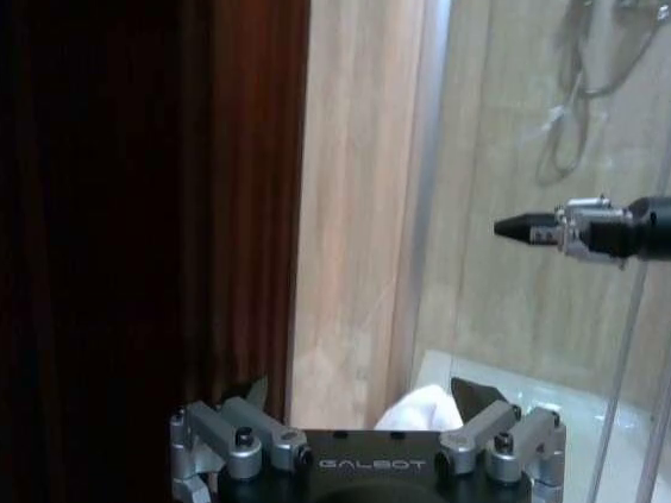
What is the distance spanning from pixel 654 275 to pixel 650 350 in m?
0.103

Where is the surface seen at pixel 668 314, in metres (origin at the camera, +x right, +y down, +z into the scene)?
(0.571, 0.081, 0.649)

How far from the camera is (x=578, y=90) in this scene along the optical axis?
2.238ft

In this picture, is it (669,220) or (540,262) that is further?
(540,262)

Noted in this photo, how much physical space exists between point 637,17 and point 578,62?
9.6cm

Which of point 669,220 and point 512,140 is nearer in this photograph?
point 669,220

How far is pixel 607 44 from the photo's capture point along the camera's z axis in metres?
0.662

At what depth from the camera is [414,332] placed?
777mm

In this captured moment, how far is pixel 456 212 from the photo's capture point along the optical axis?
2.490 feet

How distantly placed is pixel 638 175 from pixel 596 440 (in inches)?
14.23

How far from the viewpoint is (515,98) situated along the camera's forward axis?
2.335 ft

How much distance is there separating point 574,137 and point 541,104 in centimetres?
7.2

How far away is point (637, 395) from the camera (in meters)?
0.673

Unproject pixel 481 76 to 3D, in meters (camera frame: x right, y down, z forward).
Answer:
(0.273, -0.245, 0.723)

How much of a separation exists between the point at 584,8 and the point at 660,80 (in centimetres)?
15.4

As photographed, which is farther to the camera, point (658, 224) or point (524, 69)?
point (524, 69)

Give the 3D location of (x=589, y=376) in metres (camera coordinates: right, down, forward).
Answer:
(0.467, 0.173, 0.697)

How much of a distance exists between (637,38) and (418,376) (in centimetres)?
60.0

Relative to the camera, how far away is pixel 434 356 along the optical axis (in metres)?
0.803

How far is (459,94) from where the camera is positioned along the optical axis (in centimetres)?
73.3

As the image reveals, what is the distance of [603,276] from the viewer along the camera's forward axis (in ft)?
2.216
